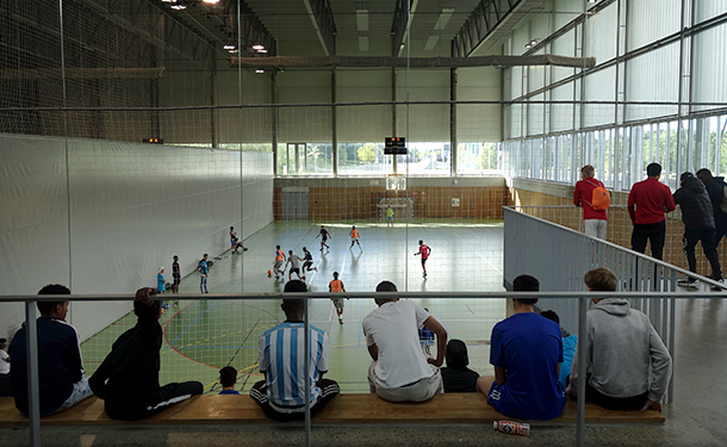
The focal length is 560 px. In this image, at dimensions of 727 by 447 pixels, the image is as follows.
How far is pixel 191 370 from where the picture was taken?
396 inches

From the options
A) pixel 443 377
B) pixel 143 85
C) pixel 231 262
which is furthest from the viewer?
pixel 231 262

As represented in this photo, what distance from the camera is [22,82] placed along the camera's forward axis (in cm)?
935

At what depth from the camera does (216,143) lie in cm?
2139

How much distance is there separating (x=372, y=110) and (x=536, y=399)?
93.9ft

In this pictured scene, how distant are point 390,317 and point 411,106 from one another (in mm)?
28903

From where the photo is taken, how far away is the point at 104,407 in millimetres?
3621

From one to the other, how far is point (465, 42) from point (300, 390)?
2549 cm

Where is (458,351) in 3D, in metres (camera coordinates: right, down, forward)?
(0.79, 1.06, 4.64)

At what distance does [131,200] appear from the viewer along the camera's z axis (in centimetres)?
1366

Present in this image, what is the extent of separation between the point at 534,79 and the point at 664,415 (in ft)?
82.6

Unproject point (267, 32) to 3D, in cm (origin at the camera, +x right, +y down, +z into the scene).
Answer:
(-399, -794, 2322)

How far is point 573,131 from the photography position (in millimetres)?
22125

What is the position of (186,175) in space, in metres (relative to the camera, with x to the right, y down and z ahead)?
(-5.57, -1.50, 17.56)

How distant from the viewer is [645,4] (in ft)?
54.5

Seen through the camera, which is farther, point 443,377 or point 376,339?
point 443,377

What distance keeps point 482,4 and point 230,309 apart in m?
16.5

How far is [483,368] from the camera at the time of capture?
9.53 m

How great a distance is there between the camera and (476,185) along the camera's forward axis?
30.2 metres

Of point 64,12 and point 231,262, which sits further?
point 231,262

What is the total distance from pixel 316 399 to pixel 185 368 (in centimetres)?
742

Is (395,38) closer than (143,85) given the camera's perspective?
No

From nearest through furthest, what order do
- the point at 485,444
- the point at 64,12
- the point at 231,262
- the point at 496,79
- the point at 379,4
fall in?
the point at 485,444 → the point at 64,12 → the point at 231,262 → the point at 379,4 → the point at 496,79
